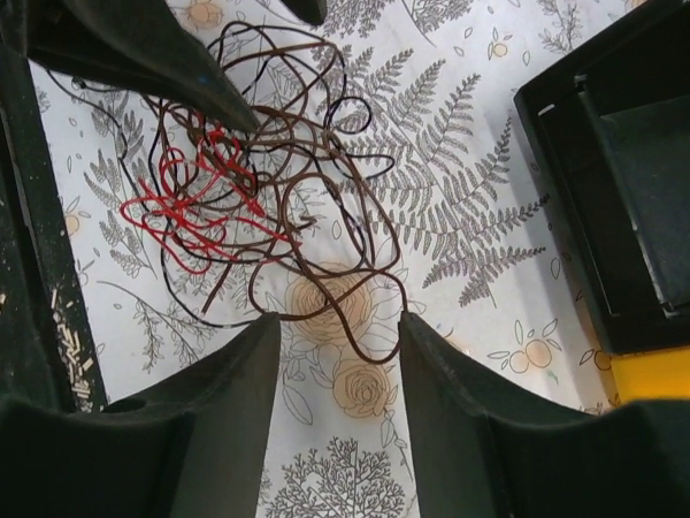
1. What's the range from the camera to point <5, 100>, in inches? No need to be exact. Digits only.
10
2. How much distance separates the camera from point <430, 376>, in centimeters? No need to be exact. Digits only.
10
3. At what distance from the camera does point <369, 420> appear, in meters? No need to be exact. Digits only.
0.20
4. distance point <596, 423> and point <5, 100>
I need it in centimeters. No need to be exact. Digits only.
31
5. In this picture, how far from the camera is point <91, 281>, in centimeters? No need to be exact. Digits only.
22
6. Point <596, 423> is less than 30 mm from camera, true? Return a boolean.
false
